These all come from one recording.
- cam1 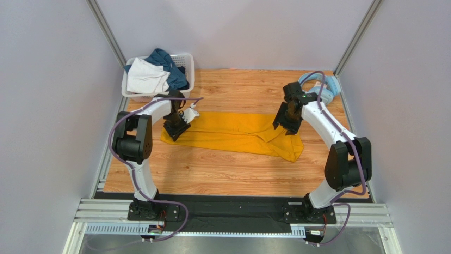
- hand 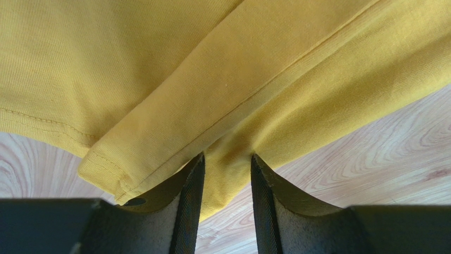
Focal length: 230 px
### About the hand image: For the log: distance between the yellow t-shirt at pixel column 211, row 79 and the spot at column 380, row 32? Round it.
3 in

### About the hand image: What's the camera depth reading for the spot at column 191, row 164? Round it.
5 in

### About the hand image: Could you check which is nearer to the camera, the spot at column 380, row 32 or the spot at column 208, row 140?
the spot at column 380, row 32

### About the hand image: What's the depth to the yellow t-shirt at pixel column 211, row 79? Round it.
4 in

